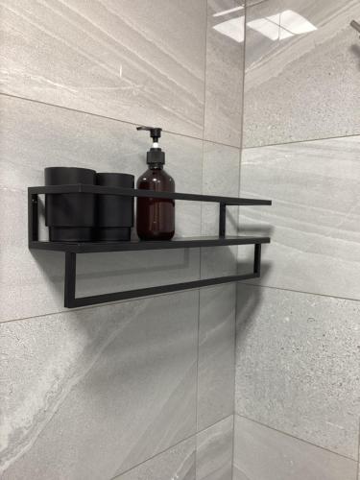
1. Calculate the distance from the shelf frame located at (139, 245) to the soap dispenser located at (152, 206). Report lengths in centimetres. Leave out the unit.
12.5
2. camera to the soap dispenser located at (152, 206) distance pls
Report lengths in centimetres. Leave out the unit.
126.7
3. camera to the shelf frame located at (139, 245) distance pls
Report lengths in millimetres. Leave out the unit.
1167
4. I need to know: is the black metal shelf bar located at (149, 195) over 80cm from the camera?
yes
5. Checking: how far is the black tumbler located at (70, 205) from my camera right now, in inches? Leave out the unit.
44.4
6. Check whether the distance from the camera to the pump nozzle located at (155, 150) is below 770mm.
no
